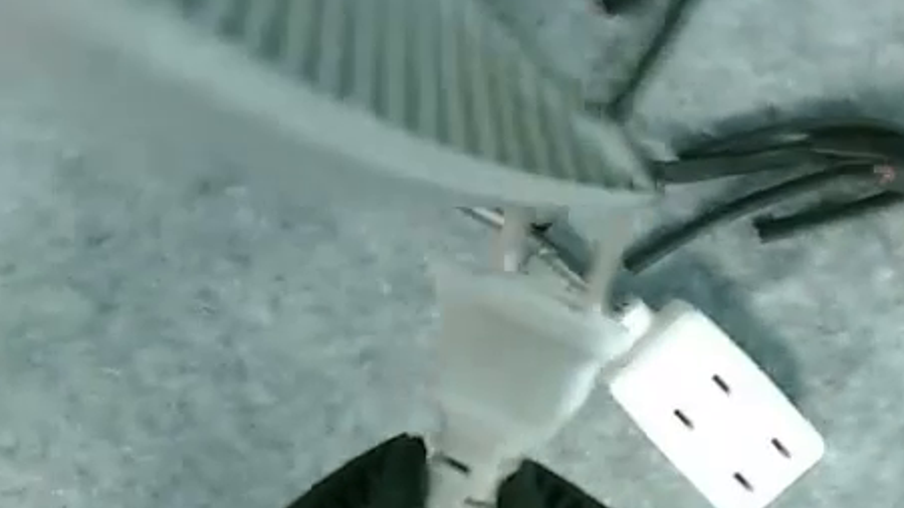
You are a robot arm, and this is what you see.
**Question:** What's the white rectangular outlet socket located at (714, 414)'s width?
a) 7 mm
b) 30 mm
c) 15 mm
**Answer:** b

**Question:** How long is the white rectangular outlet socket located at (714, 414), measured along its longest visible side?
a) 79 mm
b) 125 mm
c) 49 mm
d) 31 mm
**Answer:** c

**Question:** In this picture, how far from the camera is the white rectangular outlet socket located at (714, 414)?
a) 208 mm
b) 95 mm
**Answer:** a

